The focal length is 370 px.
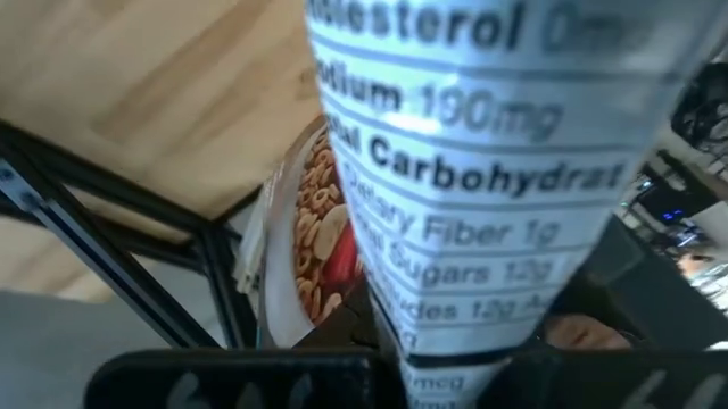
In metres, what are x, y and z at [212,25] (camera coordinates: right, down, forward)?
(-0.121, -0.142, 0.284)

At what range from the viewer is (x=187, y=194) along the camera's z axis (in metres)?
0.402

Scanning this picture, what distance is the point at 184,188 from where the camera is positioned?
393 millimetres

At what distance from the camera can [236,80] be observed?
0.330 meters

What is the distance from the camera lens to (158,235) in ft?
1.363

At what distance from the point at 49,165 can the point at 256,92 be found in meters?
0.174

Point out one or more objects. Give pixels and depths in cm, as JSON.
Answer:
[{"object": "narrow printed side panel", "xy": [456, 352], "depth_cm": 5.3}]

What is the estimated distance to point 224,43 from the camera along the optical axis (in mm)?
300

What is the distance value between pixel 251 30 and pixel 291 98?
82mm

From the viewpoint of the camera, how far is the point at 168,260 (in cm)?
42.4

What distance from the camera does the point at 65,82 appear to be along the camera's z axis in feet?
0.862

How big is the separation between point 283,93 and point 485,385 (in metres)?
0.360

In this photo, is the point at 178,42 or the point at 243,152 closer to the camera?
the point at 178,42

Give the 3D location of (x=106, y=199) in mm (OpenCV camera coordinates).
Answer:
(-242, -8, 339)

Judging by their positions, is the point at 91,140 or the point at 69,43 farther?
the point at 91,140

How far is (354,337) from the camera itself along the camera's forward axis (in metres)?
0.061

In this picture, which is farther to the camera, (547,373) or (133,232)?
(133,232)

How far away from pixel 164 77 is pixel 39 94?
8.2 cm
